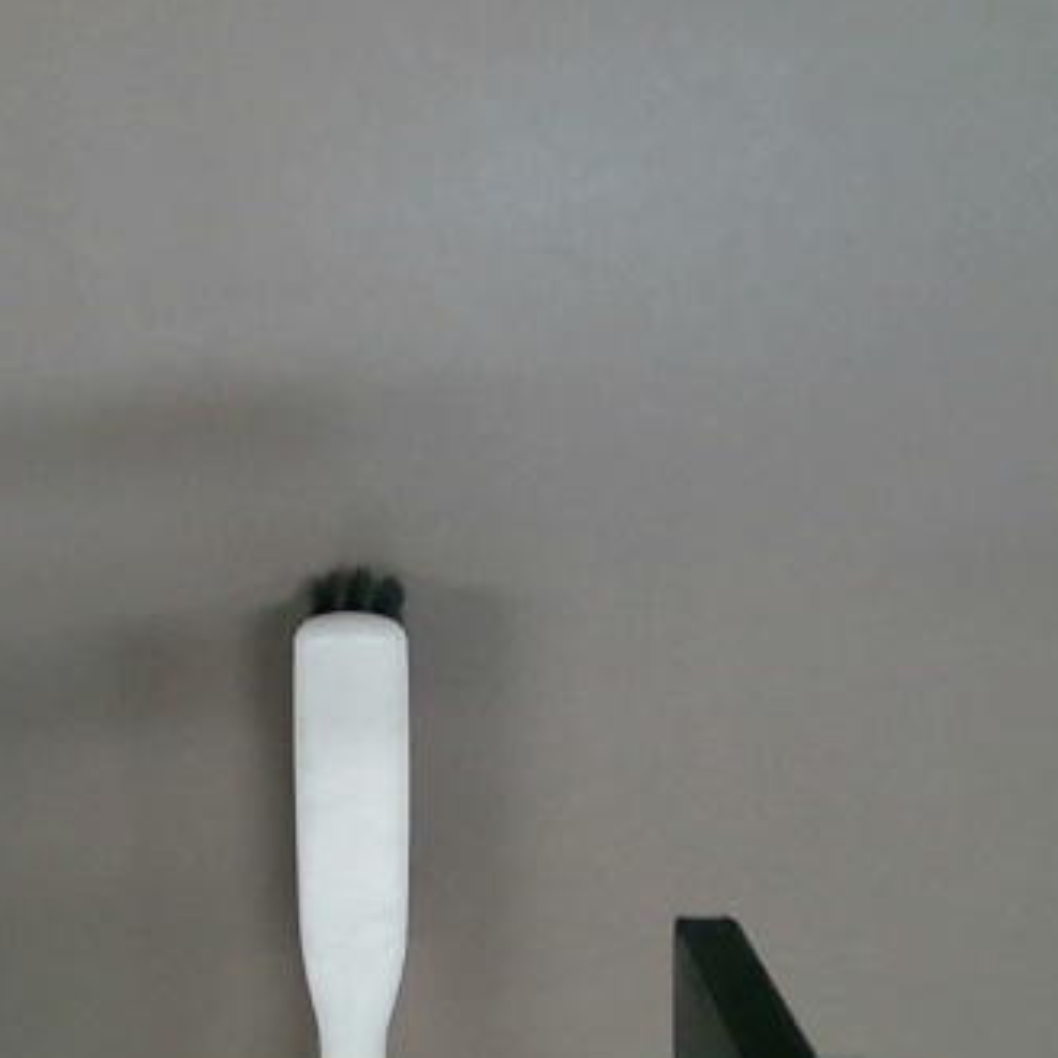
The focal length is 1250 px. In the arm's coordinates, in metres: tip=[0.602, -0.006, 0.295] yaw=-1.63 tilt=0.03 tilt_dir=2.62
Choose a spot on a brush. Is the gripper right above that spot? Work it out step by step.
Brush: at (352, 644)
Going straight down, the gripper lands at: (363, 538)
Offset right in the image ≈ -0.003 m
Offset up in the image ≈ -0.025 m
Image right, in the arm's axes = (cos(yaw), sin(yaw)) = (cos(-1.63), sin(-1.63)) = (-0.059, -0.998)
Image up, in the arm's axes = (-sin(yaw), cos(yaw)) = (0.998, -0.059)
Move = offset right × image right + offset up × image up = -0.003 × (-0.059, -0.998) + (-0.025) × (0.998, -0.059) = (-0.025, 0.004) m
Target = tip + move = (0.602, -0.006) + (-0.025, 0.004) = (0.577, -0.002) m
Length of the move = √((-0.025)² + 0.004²) = 0.025 m
Lined up (within 0.02 m)? 0.025 ≥ 0.02, so no
